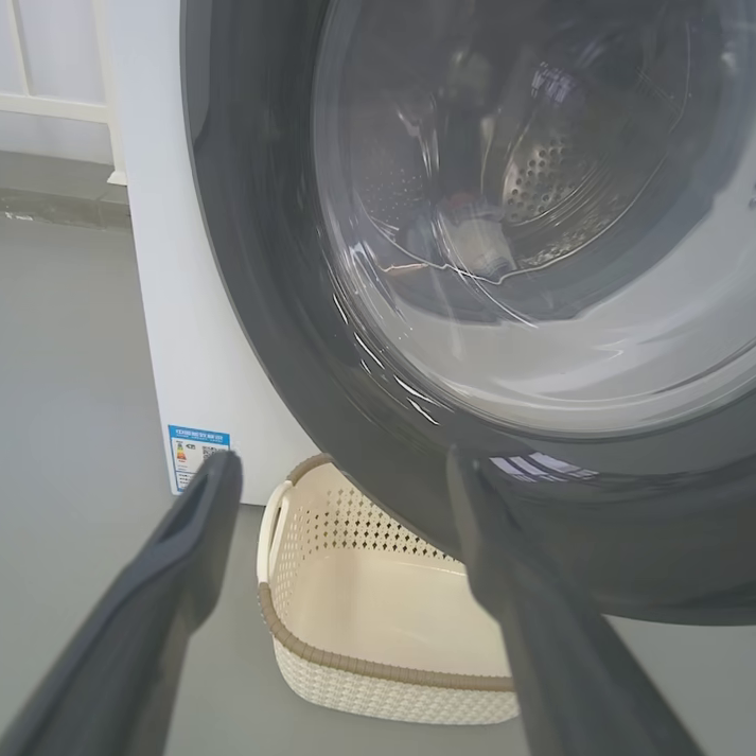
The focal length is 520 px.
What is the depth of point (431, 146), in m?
0.382
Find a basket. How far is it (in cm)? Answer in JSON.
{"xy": [389, 648], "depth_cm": 50.0}
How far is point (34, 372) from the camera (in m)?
0.746
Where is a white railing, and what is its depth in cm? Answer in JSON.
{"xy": [88, 109], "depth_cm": 99.5}
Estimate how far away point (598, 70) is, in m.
0.349
